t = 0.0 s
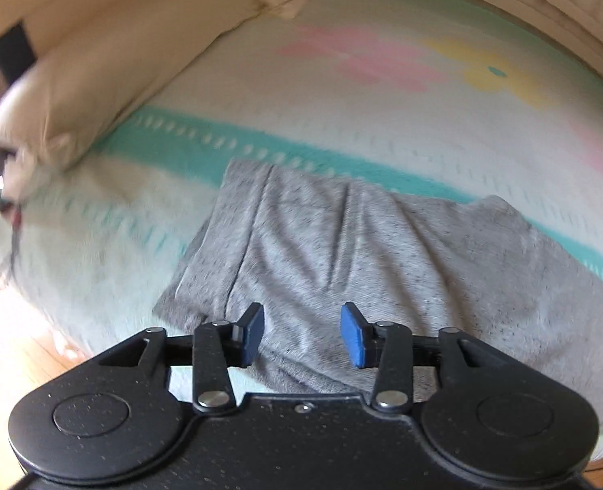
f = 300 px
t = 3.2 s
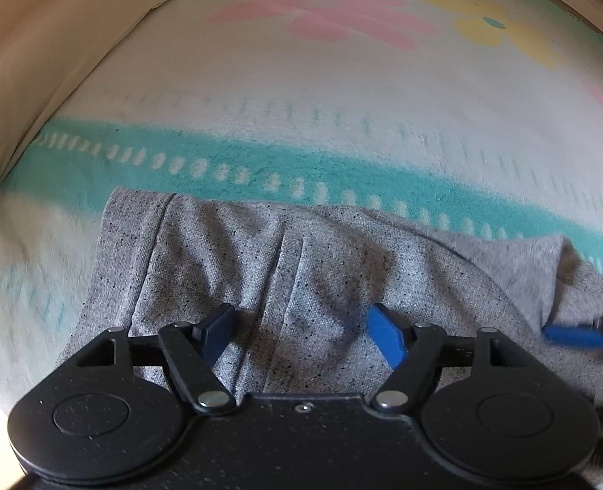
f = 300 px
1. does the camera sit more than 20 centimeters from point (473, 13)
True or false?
true
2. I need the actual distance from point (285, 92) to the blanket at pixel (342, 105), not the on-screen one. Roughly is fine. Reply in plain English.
The estimated distance from the blanket at pixel (342, 105) to point (285, 92) is 5 centimeters.
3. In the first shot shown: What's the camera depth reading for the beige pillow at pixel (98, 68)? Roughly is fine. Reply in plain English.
The z-distance from the camera to the beige pillow at pixel (98, 68) is 25 centimeters.
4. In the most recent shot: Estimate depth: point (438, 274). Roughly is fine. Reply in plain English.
Point (438, 274) sits 15 centimeters from the camera.
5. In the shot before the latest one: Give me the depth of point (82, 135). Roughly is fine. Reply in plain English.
Point (82, 135) appears at a camera distance of 25 centimeters.
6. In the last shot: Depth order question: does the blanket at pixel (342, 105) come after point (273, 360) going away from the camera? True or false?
true
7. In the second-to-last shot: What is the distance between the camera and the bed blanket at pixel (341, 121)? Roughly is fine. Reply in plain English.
From where the picture was taken, the bed blanket at pixel (341, 121) is about 34 centimeters away.
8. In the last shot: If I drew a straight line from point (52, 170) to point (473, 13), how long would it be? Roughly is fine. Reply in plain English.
The direct distance between point (52, 170) and point (473, 13) works out to 66 centimeters.
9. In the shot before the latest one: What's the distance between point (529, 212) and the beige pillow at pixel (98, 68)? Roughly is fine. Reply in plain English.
The straight-line distance between point (529, 212) and the beige pillow at pixel (98, 68) is 55 centimeters.
